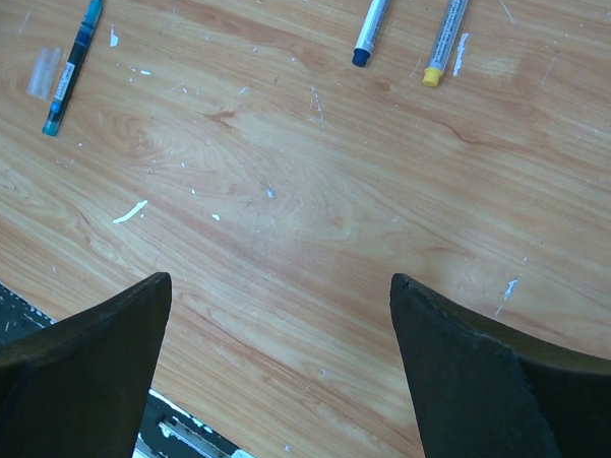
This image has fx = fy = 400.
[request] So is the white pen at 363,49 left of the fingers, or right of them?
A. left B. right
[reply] B.
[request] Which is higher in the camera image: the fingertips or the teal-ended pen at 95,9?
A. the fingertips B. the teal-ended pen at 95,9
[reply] B.
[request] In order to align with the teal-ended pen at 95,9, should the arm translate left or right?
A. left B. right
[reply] A.
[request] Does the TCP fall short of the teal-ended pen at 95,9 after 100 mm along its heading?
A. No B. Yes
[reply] B.
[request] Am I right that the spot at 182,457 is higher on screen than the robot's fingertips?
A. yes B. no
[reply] B.
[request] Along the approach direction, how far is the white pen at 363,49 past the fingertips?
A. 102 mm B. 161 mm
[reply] B.
